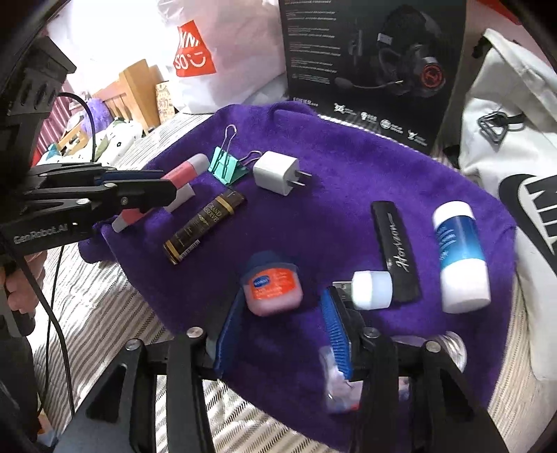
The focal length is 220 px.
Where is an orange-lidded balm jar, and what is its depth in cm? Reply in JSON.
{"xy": [273, 289], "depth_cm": 11.5}
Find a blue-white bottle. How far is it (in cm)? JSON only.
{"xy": [460, 254], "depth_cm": 10.0}
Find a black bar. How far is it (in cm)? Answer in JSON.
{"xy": [397, 247], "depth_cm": 12.8}
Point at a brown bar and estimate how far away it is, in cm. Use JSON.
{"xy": [205, 223], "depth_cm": 15.7}
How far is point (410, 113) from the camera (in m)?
0.176
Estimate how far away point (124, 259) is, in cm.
12.8
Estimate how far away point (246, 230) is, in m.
0.162
